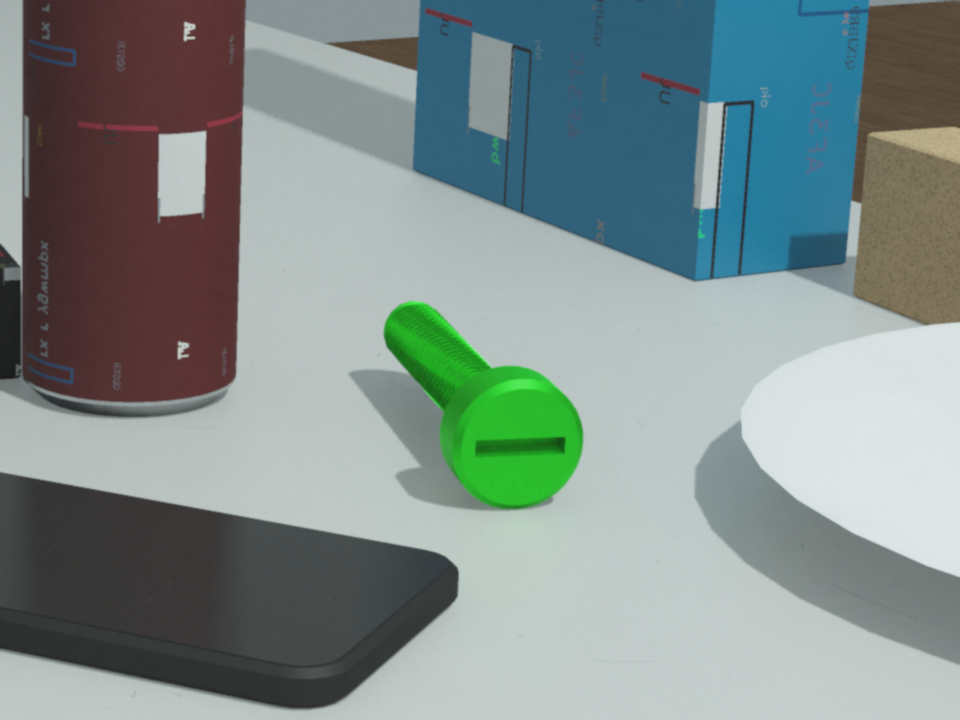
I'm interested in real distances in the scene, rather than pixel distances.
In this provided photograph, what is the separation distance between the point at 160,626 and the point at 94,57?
0.567 feet

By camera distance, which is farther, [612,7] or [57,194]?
[612,7]

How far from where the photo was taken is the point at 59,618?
50.1cm

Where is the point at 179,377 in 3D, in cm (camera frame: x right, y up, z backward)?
(-7.3, -0.4, -64.6)

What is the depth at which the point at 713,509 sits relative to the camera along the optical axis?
60.4 centimetres

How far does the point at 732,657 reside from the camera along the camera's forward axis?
1.708 ft

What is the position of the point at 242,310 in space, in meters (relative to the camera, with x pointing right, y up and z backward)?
(-0.066, 0.014, -0.747)

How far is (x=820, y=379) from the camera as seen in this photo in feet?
2.14

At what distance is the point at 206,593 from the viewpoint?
1.695ft

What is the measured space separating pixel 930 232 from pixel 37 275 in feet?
0.86

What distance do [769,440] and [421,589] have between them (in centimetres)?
11.0

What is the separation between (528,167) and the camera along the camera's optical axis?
87.3 cm

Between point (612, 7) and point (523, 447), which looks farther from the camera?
point (612, 7)

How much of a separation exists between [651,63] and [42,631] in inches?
14.38

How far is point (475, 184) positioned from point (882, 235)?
0.17 m

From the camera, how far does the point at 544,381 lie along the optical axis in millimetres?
592

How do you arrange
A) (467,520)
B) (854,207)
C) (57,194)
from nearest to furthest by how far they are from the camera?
1. (467,520)
2. (57,194)
3. (854,207)

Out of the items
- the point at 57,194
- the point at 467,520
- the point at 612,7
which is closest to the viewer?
the point at 467,520

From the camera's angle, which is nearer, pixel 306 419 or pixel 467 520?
pixel 467 520

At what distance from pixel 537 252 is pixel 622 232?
2.7 cm

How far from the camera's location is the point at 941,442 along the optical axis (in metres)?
0.64

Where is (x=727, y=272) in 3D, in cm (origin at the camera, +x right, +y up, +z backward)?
(7.5, 2.6, -80.9)

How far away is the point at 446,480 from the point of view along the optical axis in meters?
0.61
